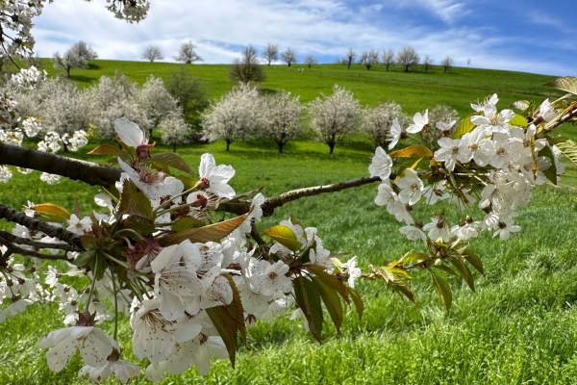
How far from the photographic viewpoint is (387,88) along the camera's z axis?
45.0 meters

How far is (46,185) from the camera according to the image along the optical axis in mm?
11945

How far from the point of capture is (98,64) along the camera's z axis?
5497 cm

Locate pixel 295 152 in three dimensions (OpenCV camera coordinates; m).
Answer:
(0.51, -2.85, 29.19)

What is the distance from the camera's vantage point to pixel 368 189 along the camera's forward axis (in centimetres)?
1205

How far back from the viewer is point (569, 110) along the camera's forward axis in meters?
0.99

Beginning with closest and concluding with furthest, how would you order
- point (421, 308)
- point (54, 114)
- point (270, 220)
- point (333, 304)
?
point (333, 304), point (421, 308), point (270, 220), point (54, 114)

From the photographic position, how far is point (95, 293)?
1311 millimetres

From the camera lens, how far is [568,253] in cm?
422

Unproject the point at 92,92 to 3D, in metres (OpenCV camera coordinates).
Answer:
(-16.28, -8.28, 34.06)

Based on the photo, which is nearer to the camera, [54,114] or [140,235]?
[140,235]

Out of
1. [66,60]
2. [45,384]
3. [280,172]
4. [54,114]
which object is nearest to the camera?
[45,384]

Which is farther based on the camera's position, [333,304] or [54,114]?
[54,114]

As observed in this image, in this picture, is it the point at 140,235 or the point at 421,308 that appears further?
the point at 421,308

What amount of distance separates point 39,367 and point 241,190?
9986 mm

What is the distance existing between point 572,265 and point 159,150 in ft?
83.0

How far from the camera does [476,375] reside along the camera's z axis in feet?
7.18

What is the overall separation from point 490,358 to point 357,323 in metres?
1.12

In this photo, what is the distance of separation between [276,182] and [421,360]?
12.7 metres

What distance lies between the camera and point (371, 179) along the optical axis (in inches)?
47.6

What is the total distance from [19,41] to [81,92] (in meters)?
33.2

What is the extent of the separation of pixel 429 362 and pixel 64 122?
30.6 meters

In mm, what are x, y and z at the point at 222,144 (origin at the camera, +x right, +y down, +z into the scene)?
(-4995, -3610, 31047)
